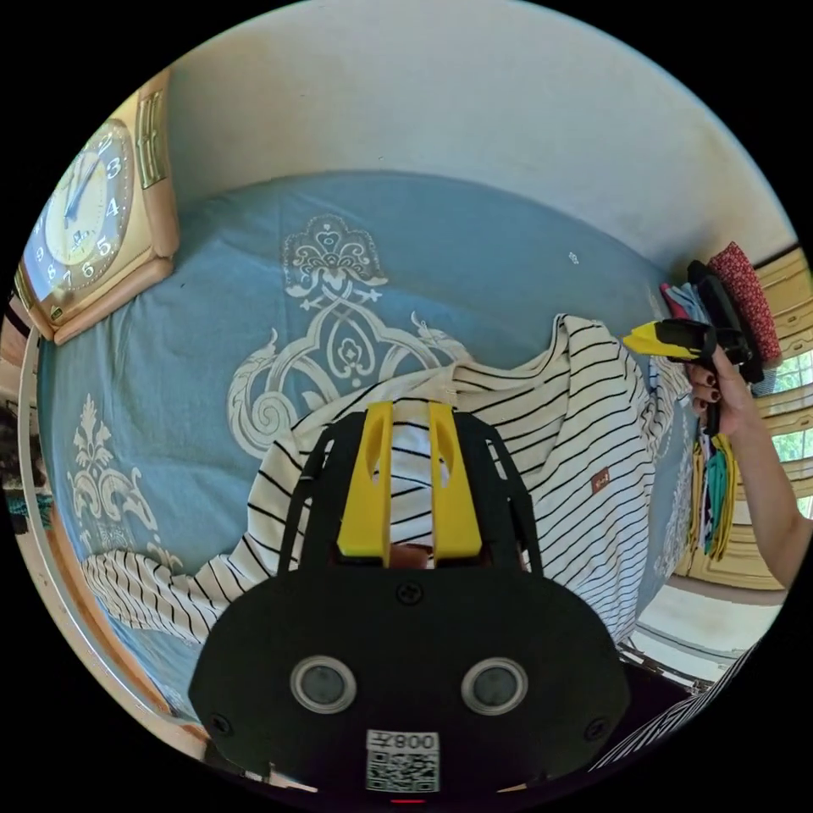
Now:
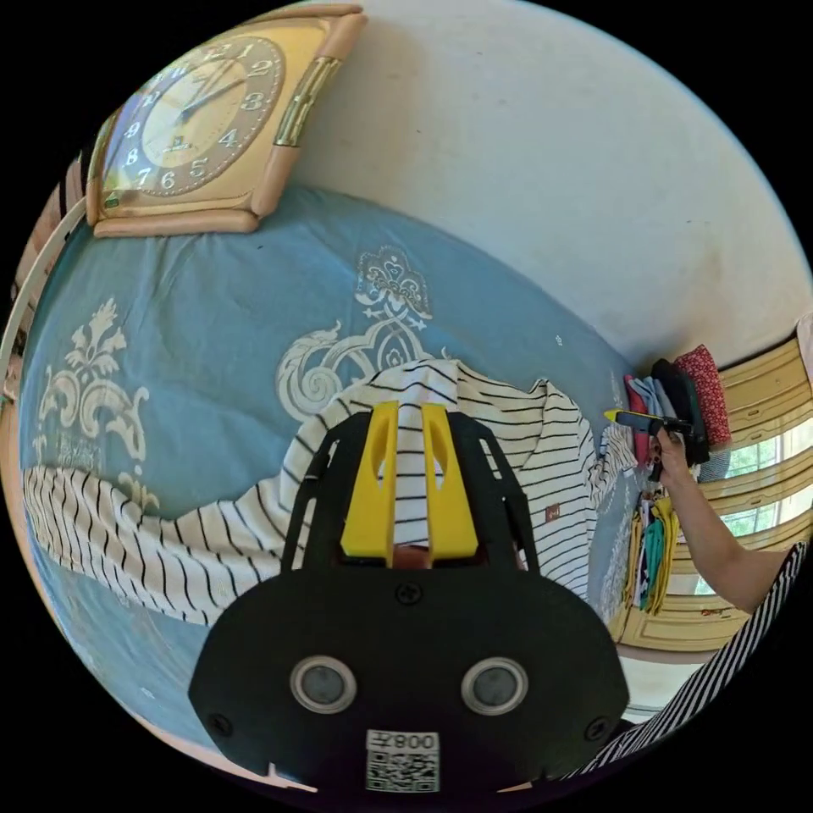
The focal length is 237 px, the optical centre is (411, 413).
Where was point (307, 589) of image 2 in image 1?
on the gripper
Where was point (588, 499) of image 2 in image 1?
[644, 452]
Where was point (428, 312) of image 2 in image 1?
[382, 274]
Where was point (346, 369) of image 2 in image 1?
[294, 385]
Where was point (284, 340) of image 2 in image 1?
[226, 376]
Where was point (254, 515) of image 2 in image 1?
[247, 566]
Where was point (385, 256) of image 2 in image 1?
[316, 228]
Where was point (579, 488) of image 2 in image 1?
[633, 442]
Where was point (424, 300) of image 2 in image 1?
[374, 261]
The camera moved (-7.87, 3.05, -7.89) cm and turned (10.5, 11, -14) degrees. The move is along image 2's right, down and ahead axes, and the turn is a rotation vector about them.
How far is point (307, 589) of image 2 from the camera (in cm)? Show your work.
In image 1: it moves with the camera, so can't triangulate
Estimated depth ≈ 4.6 cm
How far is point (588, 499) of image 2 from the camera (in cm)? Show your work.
In image 1: (644, 452)
Lens distortion: too large to triangulate
Estimated depth ≈ 45.5 cm
